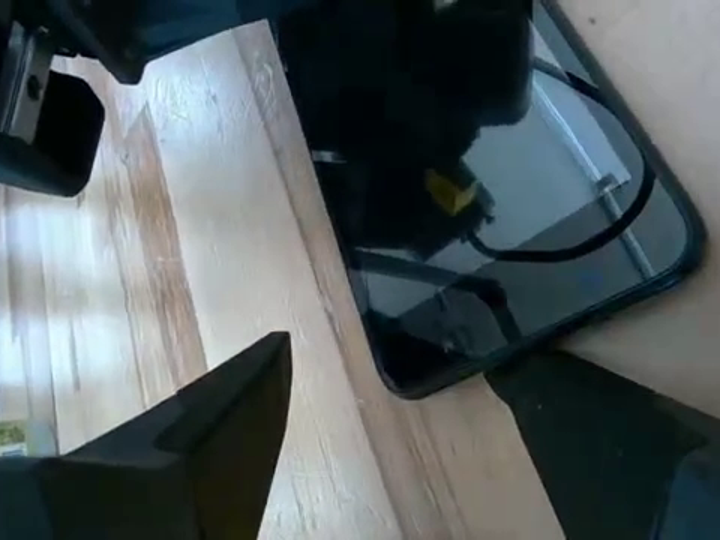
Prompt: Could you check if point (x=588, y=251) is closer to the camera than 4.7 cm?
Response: no

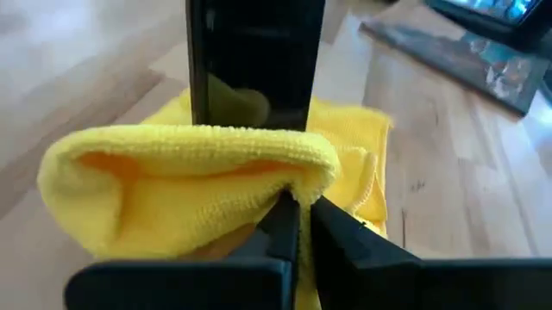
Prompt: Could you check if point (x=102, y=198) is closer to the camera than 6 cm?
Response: no

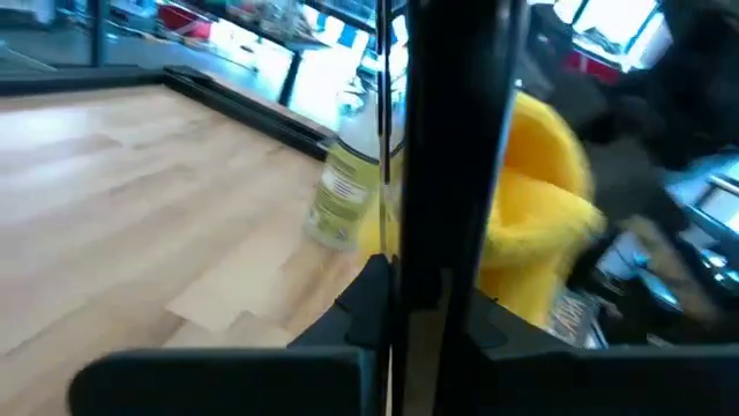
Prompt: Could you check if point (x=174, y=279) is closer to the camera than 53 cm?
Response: yes

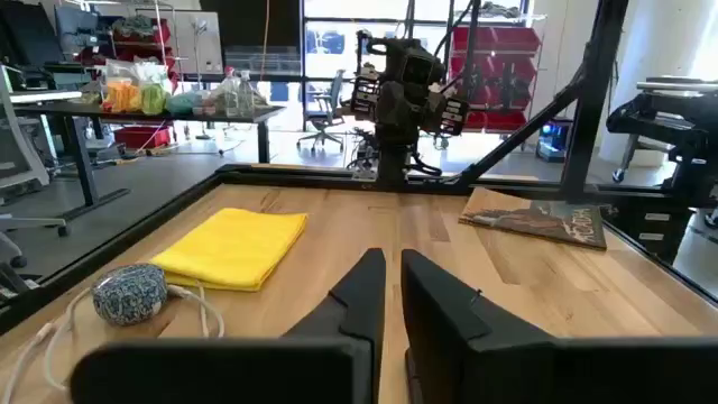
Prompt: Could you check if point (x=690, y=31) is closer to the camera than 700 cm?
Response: yes

